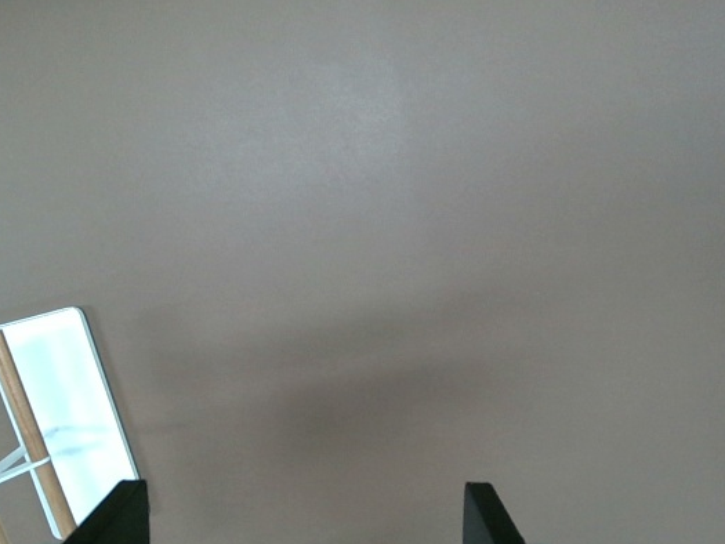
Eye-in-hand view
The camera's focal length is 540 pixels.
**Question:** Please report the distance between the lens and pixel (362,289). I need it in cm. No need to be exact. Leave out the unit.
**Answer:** 54

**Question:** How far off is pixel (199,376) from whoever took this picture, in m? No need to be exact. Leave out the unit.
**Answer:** 0.54

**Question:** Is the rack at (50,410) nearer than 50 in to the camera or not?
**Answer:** Yes.

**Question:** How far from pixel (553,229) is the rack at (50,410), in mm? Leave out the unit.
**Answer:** 547

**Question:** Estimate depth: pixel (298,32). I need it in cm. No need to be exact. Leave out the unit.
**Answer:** 51

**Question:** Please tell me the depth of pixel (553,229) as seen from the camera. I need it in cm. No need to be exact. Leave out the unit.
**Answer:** 54

